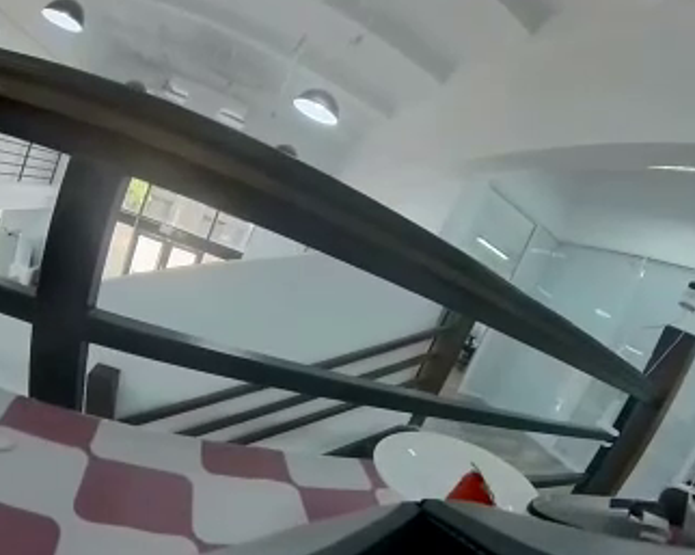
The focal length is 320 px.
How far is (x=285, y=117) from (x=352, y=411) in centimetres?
537.1

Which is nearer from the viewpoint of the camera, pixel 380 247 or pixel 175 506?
pixel 175 506

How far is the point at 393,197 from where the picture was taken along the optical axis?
4.269m

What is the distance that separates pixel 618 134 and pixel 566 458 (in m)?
3.177

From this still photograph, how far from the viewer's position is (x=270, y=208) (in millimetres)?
362

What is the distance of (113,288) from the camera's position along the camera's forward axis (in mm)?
1602

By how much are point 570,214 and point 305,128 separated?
4.620m

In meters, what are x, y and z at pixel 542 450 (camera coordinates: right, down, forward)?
(2.125, 1.856, 2.837)

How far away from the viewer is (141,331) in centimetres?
36.2

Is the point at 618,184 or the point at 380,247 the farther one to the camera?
the point at 618,184

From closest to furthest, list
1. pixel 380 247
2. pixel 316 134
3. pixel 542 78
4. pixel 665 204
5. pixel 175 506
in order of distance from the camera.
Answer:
pixel 175 506
pixel 380 247
pixel 542 78
pixel 665 204
pixel 316 134

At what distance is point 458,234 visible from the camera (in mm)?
3409

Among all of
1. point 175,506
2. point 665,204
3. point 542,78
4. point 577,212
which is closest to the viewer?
point 175,506

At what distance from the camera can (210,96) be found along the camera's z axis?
547.1 centimetres

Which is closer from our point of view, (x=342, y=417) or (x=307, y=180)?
(x=307, y=180)

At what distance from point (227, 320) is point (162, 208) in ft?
16.796

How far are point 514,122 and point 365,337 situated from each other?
2.115 metres

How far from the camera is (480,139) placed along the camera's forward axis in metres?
2.790

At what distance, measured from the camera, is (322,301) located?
200.6cm

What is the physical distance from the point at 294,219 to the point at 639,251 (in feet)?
13.420

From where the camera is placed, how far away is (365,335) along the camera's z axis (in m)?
2.157

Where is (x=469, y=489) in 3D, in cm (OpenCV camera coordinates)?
(8.4, 15.1, 19.1)

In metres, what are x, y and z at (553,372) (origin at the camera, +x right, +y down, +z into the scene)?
(2.409, 1.052, 3.238)
